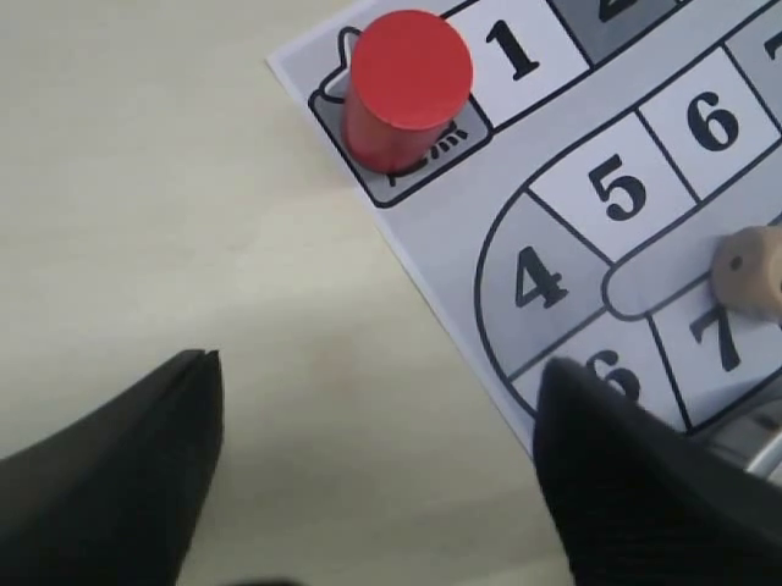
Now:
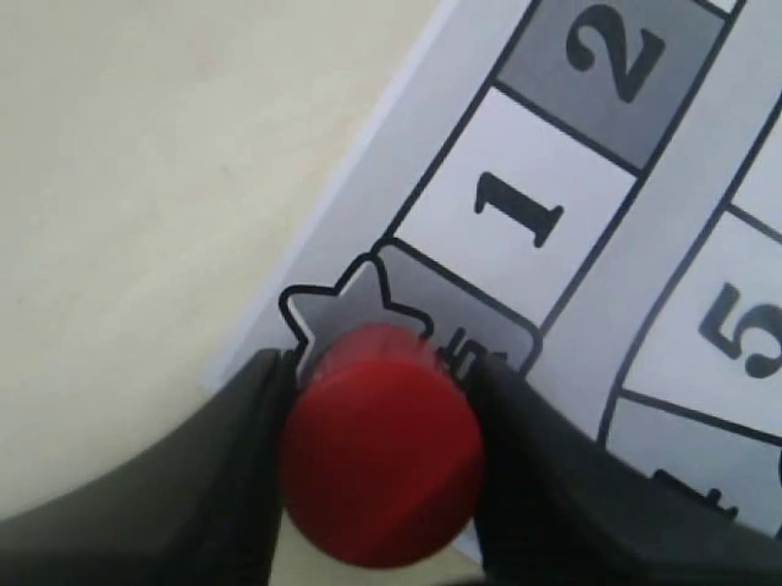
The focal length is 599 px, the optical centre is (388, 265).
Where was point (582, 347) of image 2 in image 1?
[515, 152]
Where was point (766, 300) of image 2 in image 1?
[635, 175]
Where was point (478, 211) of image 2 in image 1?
[487, 40]
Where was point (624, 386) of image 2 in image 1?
[530, 187]
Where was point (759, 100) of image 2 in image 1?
[678, 57]
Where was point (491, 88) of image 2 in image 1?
out of view
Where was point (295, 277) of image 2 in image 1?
[355, 24]
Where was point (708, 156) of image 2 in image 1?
[636, 75]
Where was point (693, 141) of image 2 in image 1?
[631, 61]
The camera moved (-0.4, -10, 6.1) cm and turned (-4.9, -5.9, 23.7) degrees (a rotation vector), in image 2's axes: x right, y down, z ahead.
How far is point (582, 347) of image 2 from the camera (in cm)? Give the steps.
In image 1: (515, 152)
Lens distortion: small
Corrected for the turn = (515, 152) rotated by (4.9, 5.9, -23.7) degrees = (513, 39)
Disparity in y = 39 - 347 = -308 px
Pixels from centre = 39 - 265 = -226 px
Depth = (focal length · move down - pixels from centre · move ahead) / disparity = (599 · (-10) - (-226) · 6.1) / (-308) = (-5990 - (-1378.6)) / (-308) = -4611.4 / (-308) = 15.0 cm
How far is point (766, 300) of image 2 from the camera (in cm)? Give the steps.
In image 1: (635, 175)
Lens distortion: small
Corrected for the turn = (635, 175) rotated by (4.9, 5.9, -23.7) degrees = (643, 6)
Disparity in y = 6 - 300 = -294 px
Pixels from centre = 6 - 265 = -259 px
Depth = (focal length · move down - pixels from centre · move ahead) / disparity = (599 · (-10) - (-259) · 6.1) / (-294) = (-5990 - (-1579.9)) / (-294) = -4410.1 / (-294) = 15.0 cm
